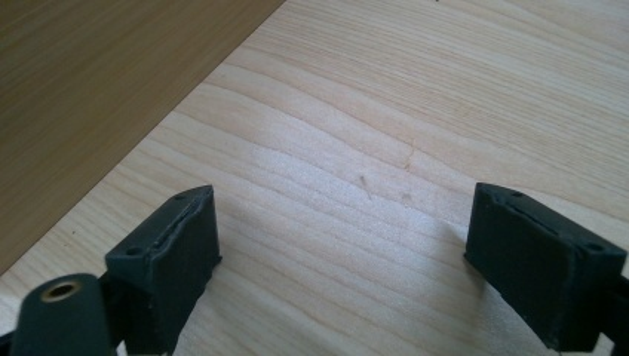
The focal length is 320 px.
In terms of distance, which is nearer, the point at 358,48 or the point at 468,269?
the point at 468,269

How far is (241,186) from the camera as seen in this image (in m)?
0.11

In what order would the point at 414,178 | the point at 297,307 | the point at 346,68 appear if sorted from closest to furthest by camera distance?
the point at 297,307 → the point at 414,178 → the point at 346,68

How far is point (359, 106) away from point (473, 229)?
0.220 ft

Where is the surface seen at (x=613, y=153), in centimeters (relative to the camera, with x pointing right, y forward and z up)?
(11.1, 11.8, 0.9)

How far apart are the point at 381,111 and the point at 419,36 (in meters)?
0.05

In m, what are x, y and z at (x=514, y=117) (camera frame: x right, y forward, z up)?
(0.079, 0.127, 0.024)

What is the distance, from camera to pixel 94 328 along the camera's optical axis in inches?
1.78

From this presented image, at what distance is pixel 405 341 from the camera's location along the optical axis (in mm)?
88

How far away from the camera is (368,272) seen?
9.8 centimetres

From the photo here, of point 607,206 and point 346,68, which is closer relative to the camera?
point 607,206

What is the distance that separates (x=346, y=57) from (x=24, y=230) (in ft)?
0.44

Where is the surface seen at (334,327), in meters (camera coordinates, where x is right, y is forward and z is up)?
(0.006, 0.090, -0.042)

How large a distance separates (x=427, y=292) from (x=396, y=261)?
0.01 m

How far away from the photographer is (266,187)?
4.41 inches

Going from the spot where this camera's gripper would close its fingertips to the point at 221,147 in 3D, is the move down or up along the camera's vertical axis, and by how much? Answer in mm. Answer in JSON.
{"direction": "up", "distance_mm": 18}

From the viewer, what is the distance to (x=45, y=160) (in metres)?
0.09

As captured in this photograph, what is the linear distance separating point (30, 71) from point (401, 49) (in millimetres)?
133

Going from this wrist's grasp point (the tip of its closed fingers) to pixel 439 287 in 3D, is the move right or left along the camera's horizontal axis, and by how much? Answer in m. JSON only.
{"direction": "right", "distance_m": 0.029}

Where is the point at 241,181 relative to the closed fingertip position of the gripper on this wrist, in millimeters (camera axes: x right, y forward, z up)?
(-34, 1, 5)

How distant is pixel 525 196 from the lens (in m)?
0.08

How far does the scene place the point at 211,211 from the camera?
0.269 ft

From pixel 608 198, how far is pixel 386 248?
8.0 cm

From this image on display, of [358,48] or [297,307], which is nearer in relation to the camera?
[297,307]

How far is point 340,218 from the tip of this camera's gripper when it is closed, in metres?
0.009

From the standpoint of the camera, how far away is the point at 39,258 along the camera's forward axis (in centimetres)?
10.0

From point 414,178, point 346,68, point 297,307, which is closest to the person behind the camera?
point 297,307
